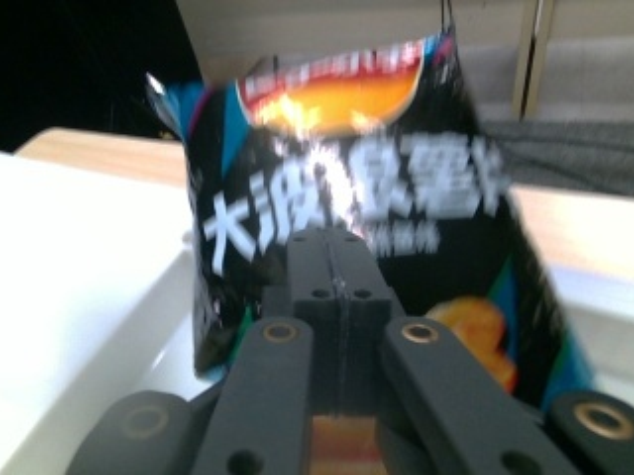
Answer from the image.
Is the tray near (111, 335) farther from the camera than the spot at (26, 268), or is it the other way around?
spot at (26, 268)
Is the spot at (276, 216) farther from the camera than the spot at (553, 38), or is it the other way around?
spot at (553, 38)
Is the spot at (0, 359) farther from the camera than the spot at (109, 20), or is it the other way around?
spot at (109, 20)
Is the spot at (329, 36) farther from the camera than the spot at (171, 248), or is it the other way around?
spot at (329, 36)
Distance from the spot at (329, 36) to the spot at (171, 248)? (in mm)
1288
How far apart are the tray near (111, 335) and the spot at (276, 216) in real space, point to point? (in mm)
126
